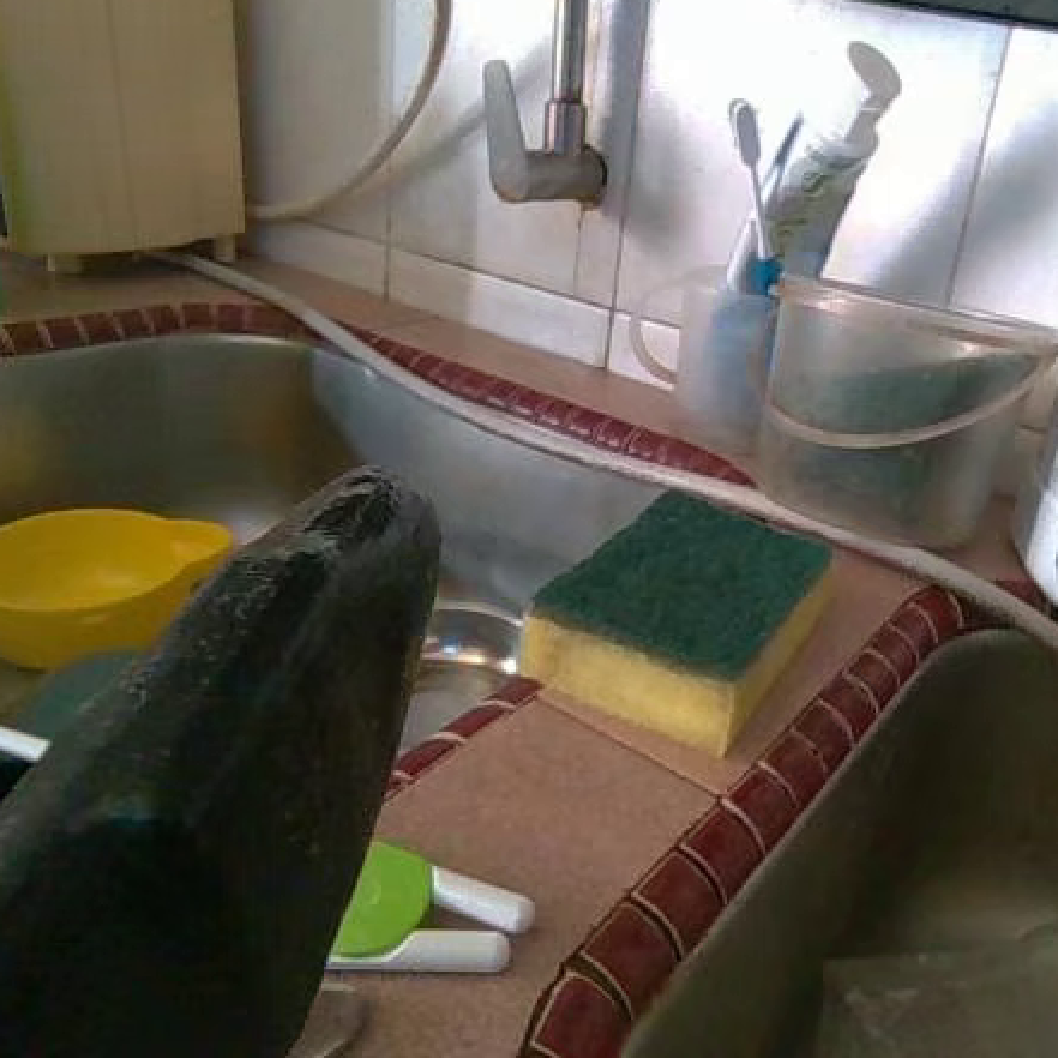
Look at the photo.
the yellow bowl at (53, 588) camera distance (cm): 48.1
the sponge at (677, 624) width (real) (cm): 7.1
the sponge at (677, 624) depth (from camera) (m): 0.271
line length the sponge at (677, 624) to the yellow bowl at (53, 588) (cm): 37.4
